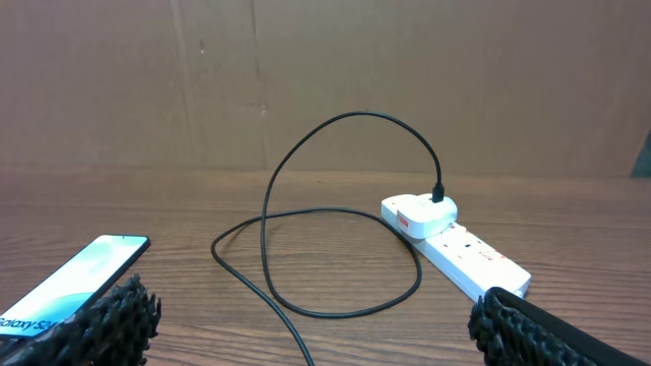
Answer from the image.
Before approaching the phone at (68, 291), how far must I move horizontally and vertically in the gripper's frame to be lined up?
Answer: left: 0.274 metres / down: 0.181 metres
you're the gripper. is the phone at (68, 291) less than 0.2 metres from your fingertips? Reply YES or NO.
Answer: NO
